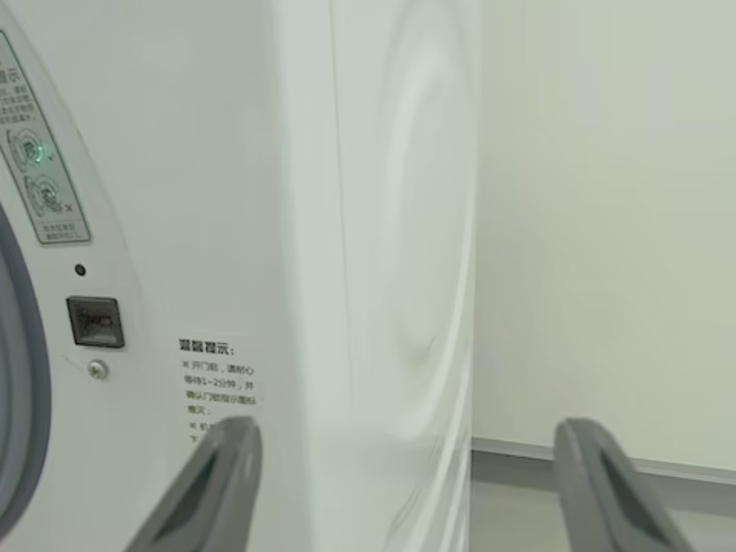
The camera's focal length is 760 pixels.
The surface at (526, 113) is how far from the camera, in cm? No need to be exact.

84 centimeters.

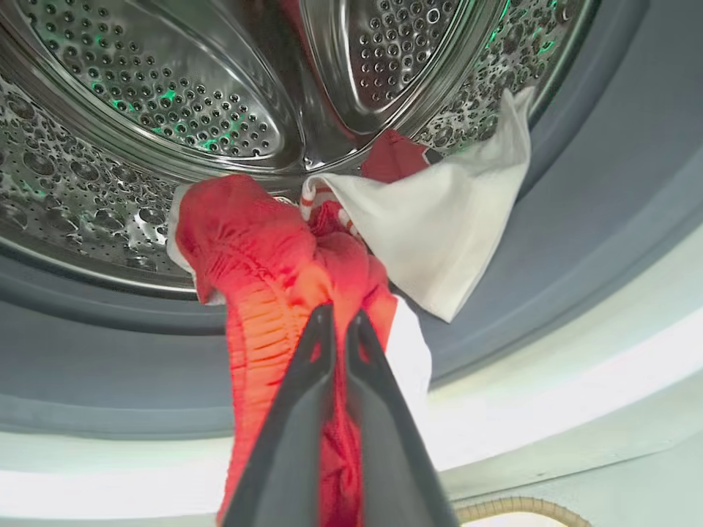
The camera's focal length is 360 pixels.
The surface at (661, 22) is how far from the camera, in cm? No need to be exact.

9 centimeters.

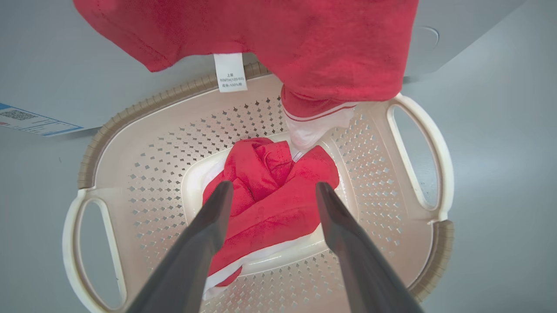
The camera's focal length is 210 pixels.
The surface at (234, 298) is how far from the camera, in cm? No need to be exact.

23 centimeters.

